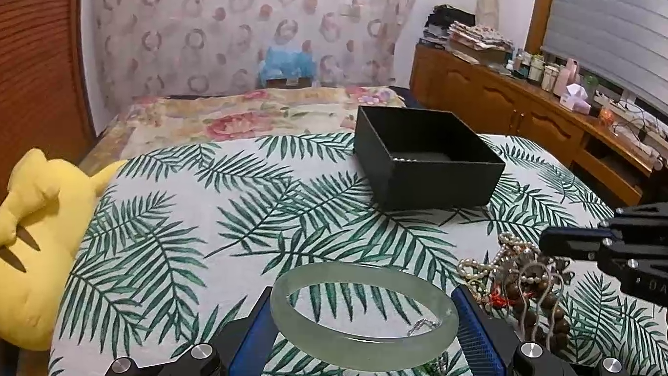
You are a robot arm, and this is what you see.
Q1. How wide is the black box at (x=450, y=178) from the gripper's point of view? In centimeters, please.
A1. About 15.6 cm

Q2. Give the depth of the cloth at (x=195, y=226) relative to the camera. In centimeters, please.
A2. About 23.3 cm

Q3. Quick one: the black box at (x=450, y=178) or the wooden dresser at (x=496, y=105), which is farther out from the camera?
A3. The wooden dresser

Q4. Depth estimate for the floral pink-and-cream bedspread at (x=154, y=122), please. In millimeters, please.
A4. About 947 mm

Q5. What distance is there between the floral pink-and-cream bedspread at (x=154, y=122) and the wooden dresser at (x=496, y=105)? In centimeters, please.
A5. About 167.8 cm

